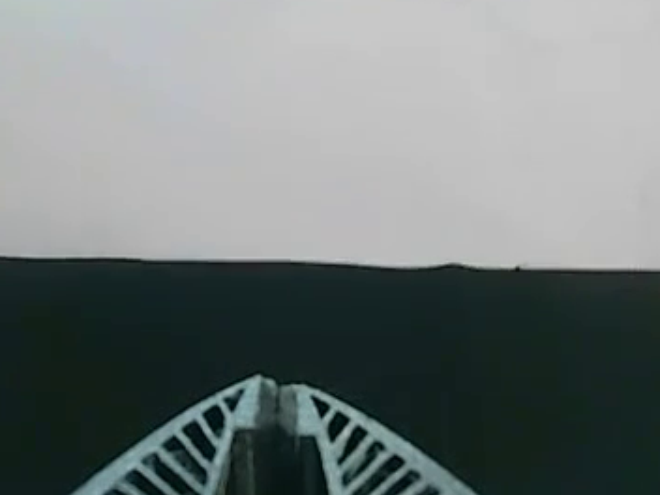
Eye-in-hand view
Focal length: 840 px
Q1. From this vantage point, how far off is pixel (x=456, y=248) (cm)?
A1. ~66 cm

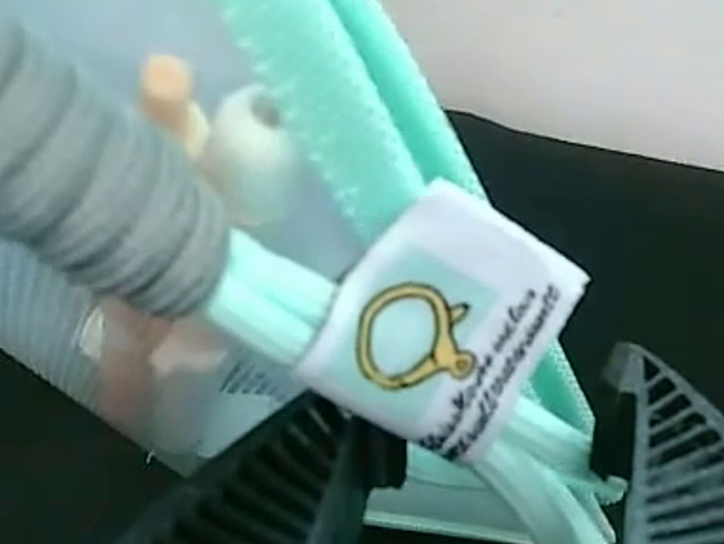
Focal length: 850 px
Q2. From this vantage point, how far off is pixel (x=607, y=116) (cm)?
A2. ~38 cm

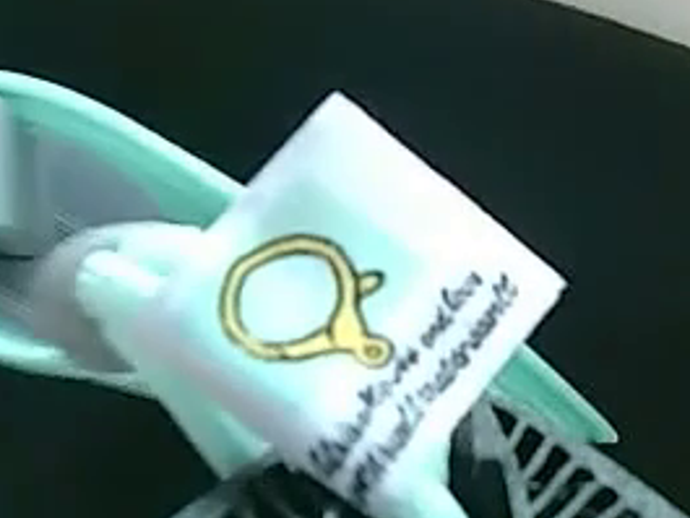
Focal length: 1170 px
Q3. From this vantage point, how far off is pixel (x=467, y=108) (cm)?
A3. ~50 cm

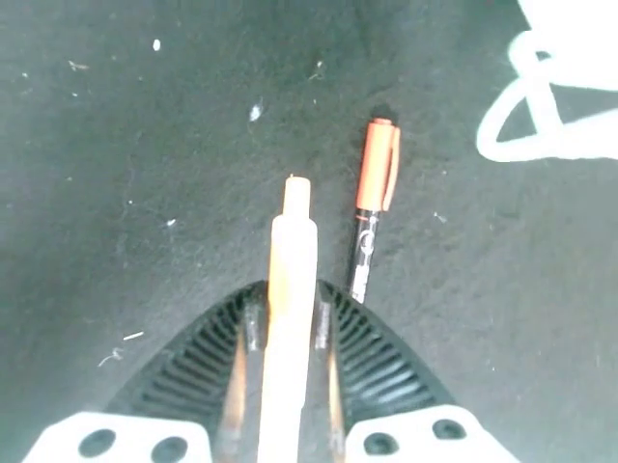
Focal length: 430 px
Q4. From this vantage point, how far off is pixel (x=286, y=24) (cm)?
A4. ~19 cm

